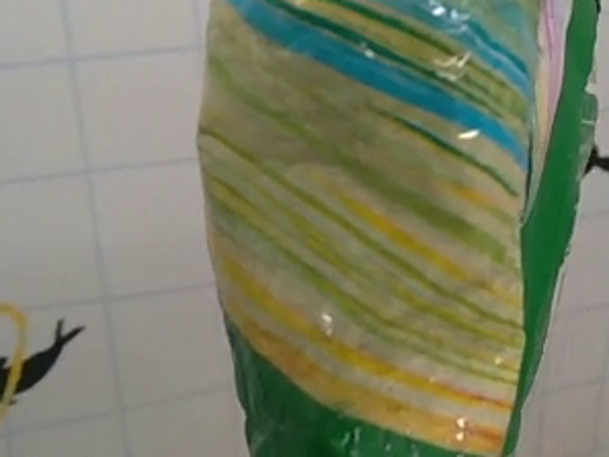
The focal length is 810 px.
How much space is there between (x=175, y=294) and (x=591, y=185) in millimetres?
331

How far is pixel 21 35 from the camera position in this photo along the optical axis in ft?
1.581

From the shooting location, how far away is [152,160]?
53.1cm

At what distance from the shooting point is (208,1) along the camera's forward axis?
49.9 centimetres

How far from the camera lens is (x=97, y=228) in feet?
1.770

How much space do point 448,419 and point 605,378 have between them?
27.93 inches

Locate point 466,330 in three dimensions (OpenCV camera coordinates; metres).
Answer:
(0.011, 0.007, 0.056)

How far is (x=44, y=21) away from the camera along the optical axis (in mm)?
481

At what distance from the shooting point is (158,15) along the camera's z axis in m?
0.495

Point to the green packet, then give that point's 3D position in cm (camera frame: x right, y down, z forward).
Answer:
(394, 203), at (0.6, -0.2, 5.4)

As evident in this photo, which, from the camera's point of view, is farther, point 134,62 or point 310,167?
point 134,62

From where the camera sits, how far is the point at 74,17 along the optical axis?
1.590 feet

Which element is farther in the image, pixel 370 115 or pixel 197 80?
pixel 197 80

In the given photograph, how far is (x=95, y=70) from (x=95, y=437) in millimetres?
268

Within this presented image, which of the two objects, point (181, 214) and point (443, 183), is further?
point (181, 214)

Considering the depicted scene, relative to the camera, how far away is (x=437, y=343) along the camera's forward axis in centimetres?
5.6

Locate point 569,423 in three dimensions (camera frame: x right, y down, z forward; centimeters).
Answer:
(23.9, 17.5, 71.5)

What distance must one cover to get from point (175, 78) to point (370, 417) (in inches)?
18.78
